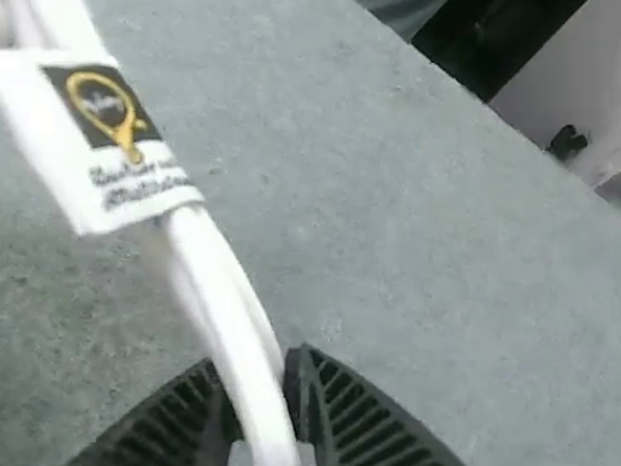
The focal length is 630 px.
1. is the camera less than 1.7 inches away from the tag at (94, 138)
True or false?
False.
2. Pixel (553, 290) is less than 7.9 inches from camera, true? True or false?
False.
3. Pixel (230, 182) closer than 10 inches to the lens? True or false?
False.
4. Give the depth of pixel (409, 331) relative to the camera. I need it in inches.
14
5. I'm trying to tell which is farther from the camera, pixel (579, 285) or pixel (320, 403).
pixel (579, 285)
